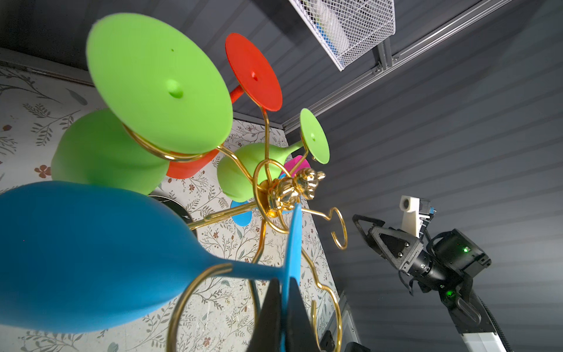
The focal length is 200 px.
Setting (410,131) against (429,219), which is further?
(410,131)

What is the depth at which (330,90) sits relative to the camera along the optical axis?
775 mm

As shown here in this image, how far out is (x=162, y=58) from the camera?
0.119 m

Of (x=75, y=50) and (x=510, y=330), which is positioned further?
(x=510, y=330)

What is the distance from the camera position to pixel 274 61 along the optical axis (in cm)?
51.0

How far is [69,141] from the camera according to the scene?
150mm

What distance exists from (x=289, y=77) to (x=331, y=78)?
17.5 centimetres

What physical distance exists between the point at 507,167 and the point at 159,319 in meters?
0.920

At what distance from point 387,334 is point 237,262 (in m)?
0.965

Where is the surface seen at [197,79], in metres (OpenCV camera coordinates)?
(-0.059, -0.063, 0.137)

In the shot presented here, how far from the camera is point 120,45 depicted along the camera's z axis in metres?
0.101

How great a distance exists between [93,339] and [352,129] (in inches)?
33.26

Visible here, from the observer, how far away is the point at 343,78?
0.717m

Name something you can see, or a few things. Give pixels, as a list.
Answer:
- glass (91, 256)

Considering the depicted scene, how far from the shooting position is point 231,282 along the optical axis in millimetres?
444

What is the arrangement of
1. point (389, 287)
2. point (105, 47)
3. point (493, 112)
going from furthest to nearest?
point (389, 287) → point (493, 112) → point (105, 47)

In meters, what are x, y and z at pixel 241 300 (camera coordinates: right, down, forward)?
(-0.091, 0.265, 0.449)

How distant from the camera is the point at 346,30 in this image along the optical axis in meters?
0.330
